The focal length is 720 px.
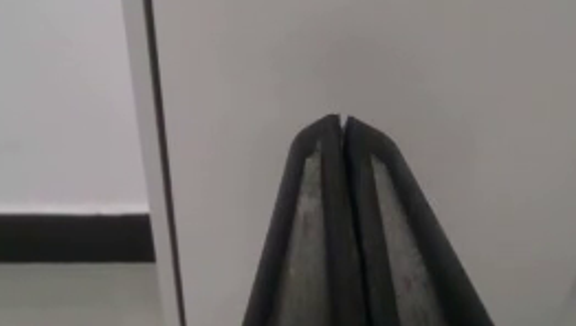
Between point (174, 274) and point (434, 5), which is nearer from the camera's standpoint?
point (434, 5)

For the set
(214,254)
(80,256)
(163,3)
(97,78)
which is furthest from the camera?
(80,256)

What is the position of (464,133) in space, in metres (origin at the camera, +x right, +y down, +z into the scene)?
(0.080, -0.013, 0.328)

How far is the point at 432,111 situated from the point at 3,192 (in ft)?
1.578

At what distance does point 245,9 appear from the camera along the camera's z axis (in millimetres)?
279

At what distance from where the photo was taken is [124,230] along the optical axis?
693 millimetres

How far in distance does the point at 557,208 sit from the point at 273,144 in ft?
0.497

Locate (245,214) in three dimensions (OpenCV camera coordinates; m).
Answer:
(-0.021, 0.025, 0.351)

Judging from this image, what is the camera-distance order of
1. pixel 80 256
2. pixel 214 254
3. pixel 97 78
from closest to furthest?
pixel 214 254 < pixel 97 78 < pixel 80 256

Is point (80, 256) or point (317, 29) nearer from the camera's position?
point (317, 29)

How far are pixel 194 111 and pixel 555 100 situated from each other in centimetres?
15.7

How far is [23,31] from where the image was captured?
22.14 inches

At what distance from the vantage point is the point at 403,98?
0.312 metres

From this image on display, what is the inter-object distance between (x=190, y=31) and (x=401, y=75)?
0.089 m

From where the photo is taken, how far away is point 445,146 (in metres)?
0.332

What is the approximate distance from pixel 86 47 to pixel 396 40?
34.8 cm

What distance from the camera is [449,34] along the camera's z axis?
29.2 cm

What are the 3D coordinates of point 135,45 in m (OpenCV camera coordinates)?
(-0.060, -0.046, 0.284)

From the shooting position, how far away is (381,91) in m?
0.309

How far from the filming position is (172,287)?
0.381 metres

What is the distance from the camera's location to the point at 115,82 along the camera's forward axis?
1.947 feet

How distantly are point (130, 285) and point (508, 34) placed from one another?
1.683 feet
